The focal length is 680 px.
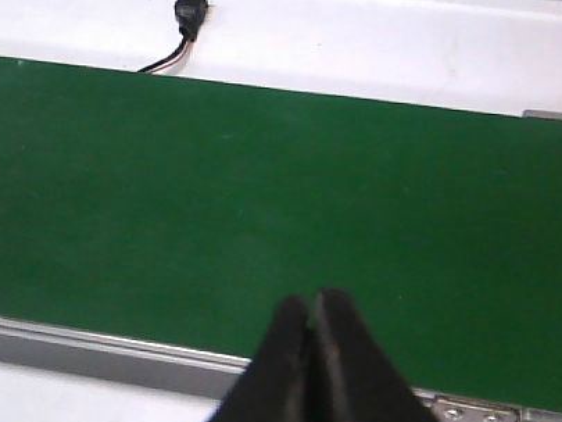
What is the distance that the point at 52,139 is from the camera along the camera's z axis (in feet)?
1.181

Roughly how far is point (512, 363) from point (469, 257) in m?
0.049

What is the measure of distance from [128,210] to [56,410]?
4.35 inches

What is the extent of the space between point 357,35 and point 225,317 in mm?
255

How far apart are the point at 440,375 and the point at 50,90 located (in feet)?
0.819

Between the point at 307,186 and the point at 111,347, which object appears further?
the point at 307,186

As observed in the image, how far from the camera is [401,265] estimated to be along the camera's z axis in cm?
31.1

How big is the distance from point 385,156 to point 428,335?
0.093 metres

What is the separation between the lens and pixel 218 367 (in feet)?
0.989

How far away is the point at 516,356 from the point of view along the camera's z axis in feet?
0.941

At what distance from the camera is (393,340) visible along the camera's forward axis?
294 mm

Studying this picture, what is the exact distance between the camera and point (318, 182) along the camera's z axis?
0.336 metres

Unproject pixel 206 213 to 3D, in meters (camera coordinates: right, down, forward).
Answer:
(-0.036, 0.001, 0.332)

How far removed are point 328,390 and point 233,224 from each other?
244 millimetres

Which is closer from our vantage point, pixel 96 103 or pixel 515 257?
pixel 515 257

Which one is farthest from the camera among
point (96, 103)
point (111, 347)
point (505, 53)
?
point (505, 53)

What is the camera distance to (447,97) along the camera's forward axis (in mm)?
443

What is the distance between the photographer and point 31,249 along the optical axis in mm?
328

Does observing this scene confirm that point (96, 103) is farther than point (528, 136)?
Yes

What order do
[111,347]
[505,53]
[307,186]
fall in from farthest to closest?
[505,53]
[307,186]
[111,347]

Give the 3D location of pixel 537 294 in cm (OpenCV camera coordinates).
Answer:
(11.2, 3.6, 29.9)

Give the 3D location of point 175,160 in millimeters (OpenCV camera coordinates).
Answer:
(-54, -26, 348)

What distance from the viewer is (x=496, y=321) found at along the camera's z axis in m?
0.295
